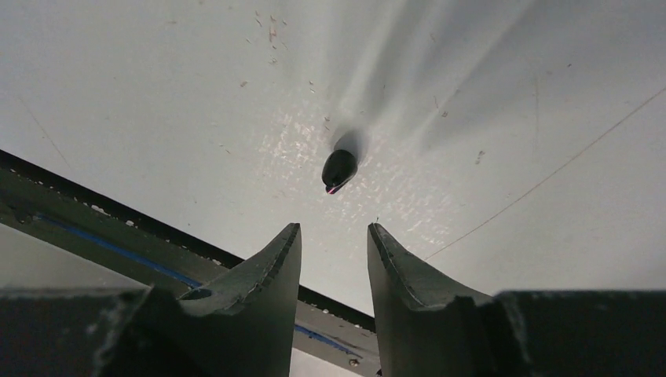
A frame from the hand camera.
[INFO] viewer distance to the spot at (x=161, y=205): 24.4 cm
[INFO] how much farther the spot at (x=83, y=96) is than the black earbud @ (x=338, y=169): 2.5 cm
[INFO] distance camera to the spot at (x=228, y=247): 26.3 cm
